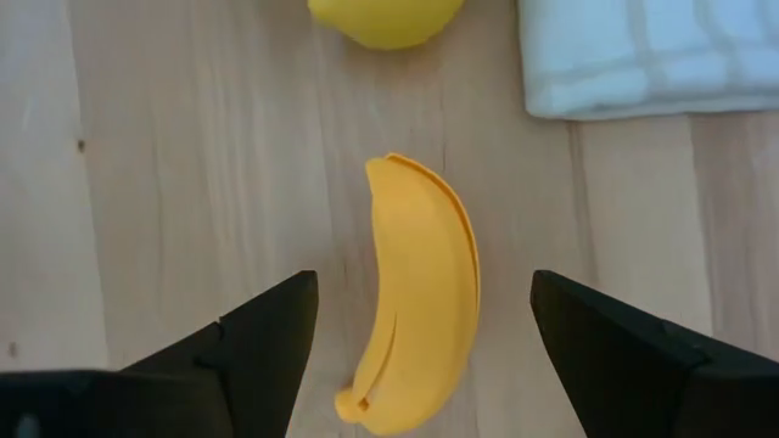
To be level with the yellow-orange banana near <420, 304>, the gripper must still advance 0.8 centimeters.
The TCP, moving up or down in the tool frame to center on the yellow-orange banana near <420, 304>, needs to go 0.9 centimeters down.
